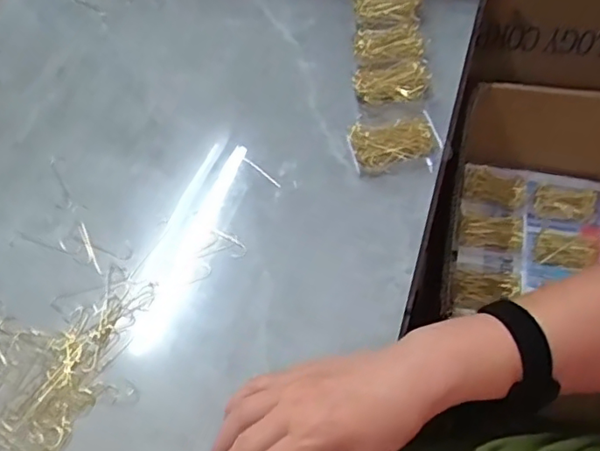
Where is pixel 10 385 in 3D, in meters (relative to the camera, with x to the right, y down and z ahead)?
(-0.209, 0.115, 0.407)

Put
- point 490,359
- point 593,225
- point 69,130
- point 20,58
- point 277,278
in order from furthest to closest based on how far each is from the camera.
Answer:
1. point 593,225
2. point 20,58
3. point 69,130
4. point 277,278
5. point 490,359

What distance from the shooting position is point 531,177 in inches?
29.51

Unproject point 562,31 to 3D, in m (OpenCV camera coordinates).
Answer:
(0.329, -0.243, 0.716)

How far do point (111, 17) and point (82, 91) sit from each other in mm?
145

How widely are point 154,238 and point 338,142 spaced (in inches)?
7.51

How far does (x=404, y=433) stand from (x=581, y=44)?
59.0cm

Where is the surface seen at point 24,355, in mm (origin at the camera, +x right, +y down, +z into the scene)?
(-205, 97, 421)

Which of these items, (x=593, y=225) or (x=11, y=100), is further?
(x=593, y=225)

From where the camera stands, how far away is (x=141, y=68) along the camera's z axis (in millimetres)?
607

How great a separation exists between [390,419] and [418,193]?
219 millimetres

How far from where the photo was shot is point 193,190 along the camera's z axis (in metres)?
0.50

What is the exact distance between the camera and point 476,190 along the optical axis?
0.74 metres

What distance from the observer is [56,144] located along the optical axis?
547 mm

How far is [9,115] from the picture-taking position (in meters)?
0.58

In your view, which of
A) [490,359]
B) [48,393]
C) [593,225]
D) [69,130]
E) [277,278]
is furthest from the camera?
[593,225]

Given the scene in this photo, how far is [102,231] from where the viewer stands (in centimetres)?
48.7

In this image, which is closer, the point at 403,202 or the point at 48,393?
the point at 48,393

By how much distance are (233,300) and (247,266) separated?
3.1cm

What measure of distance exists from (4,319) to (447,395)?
0.33 m

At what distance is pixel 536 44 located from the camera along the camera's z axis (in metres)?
0.73

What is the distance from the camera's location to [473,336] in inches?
14.55

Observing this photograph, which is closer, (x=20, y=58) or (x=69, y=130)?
(x=69, y=130)
